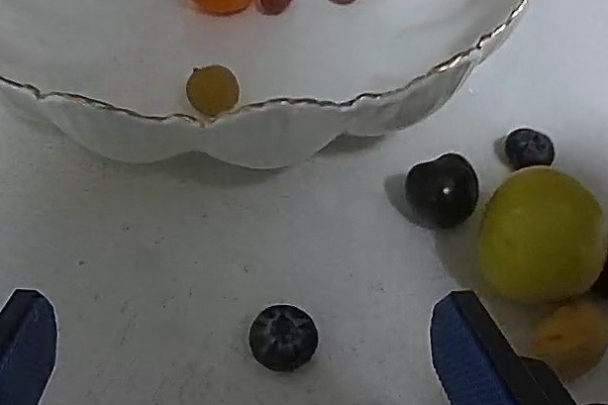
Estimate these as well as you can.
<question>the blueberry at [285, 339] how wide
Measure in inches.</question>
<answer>0.9 inches</answer>
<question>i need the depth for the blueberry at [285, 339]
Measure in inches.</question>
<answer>7.4 inches</answer>
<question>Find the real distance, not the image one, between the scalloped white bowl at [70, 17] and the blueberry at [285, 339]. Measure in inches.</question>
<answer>8.4 inches</answer>
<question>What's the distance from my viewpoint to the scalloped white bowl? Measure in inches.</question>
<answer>12.6 inches</answer>
